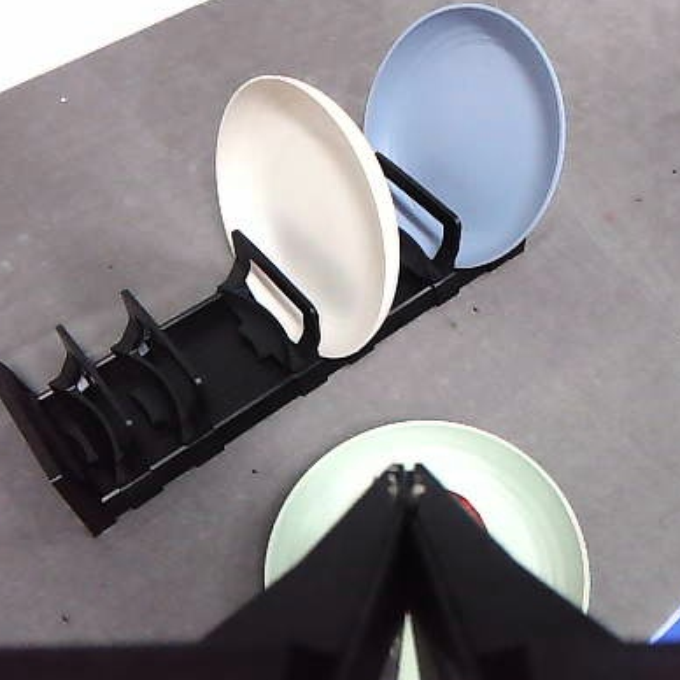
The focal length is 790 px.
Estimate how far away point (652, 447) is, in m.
0.569
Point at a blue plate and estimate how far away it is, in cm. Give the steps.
Position in the image: (465, 109)
Edges: (408, 28), (541, 215)
Size in the image = √((541 − 408)² + (215 − 28)²) = 229 px
Real size ≈ 18.5 cm
Depth = focal length × real size ÷ size in the image = 790 × 18.5 ÷ 229 = 63.8 cm
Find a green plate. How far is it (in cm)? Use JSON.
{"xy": [523, 505], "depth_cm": 53.4}
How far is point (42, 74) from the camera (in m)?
0.834
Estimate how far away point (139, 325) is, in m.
0.579
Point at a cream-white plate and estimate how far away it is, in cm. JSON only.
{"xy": [300, 181], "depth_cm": 57.6}
